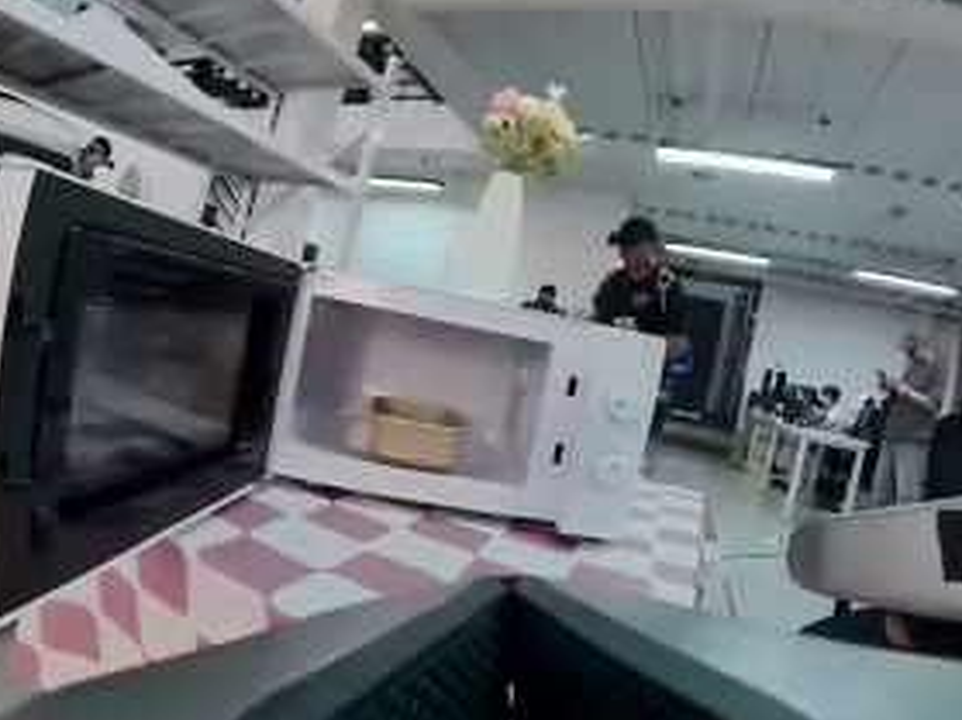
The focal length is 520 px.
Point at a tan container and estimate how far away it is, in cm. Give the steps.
Position in the image: (415, 435)
Edge pixels: (373, 429), (459, 439)
Apparent size = sqrt((459 - 373)^2 + (439 - 429)^2) = 87 px
Actual size: about 9.6 cm
Depth = focal length * actual size / apparent size = 520 * 9.6 / 87 = 57.4 cm
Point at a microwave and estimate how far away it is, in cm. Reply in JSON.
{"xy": [125, 363], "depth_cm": 29.4}
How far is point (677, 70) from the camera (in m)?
2.99
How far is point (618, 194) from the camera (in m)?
4.60
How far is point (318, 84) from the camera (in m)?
1.92
